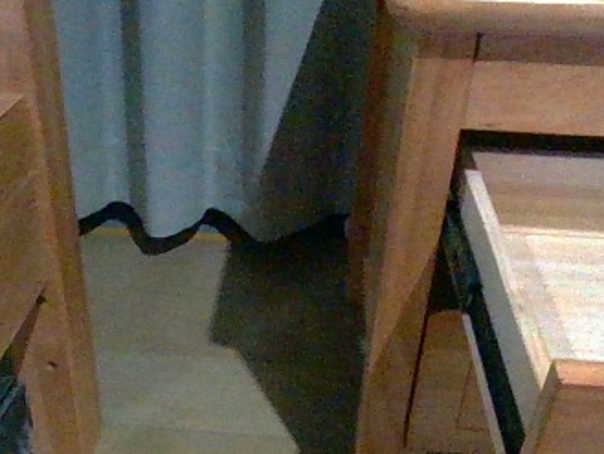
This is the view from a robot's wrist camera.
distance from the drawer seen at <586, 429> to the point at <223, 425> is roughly 0.564 metres
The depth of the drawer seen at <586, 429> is 0.263 metres.
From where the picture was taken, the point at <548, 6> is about 0.404 metres away.
